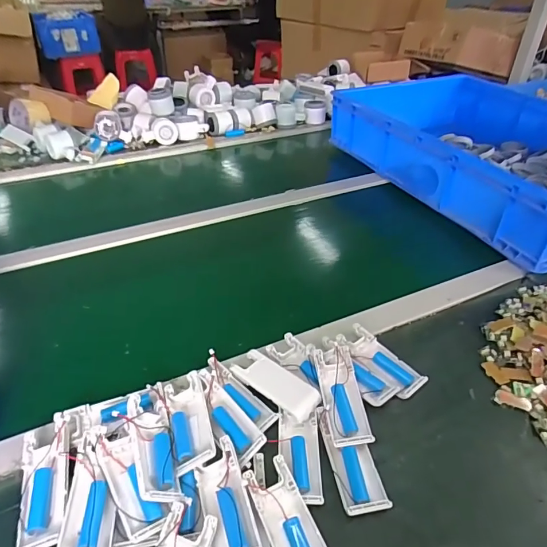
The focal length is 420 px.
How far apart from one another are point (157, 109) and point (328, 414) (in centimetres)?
87.1

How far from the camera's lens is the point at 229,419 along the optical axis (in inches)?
16.13

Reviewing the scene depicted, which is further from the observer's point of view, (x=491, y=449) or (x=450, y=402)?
(x=450, y=402)

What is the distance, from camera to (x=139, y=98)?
1.050m

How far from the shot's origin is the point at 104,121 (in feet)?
3.112

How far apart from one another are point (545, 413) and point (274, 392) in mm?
277

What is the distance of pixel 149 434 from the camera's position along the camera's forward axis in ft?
1.277

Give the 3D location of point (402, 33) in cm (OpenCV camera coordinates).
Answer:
(45.0, -83.9, 145.8)

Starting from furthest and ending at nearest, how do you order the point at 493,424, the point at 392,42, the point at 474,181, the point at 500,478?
the point at 392,42 → the point at 474,181 → the point at 493,424 → the point at 500,478

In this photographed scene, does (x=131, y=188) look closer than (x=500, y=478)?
No

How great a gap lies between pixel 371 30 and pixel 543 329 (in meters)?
1.452

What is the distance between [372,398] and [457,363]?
0.411 ft

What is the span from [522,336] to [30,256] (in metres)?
0.662

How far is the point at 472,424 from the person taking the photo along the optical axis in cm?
42.4

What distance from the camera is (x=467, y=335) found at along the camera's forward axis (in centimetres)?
51.6

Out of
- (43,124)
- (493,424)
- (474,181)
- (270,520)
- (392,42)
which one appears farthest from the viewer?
(392,42)

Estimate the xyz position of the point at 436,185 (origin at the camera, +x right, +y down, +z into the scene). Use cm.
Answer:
(28.6, -15.5, 73.3)

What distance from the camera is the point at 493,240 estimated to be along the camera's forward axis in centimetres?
64.8

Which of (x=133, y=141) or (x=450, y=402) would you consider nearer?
(x=450, y=402)

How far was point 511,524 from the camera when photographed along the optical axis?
35.4cm

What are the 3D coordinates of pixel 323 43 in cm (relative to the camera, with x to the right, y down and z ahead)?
(21.0, -96.2, 174.7)

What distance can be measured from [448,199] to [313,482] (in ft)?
1.733

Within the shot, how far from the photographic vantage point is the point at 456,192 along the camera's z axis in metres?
0.695
